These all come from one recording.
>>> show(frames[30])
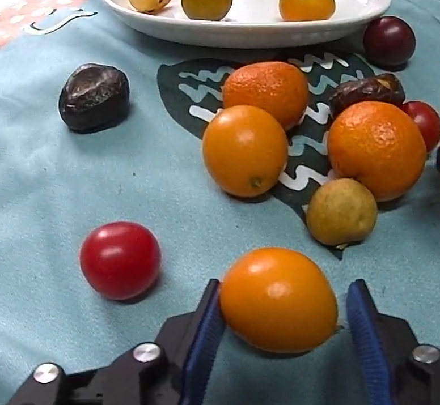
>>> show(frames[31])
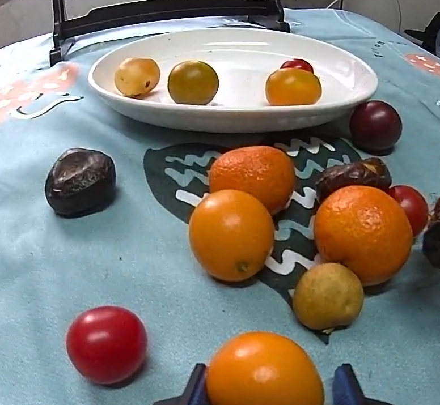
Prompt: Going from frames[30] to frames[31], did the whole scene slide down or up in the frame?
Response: down

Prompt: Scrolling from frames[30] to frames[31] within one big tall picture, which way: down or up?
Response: up

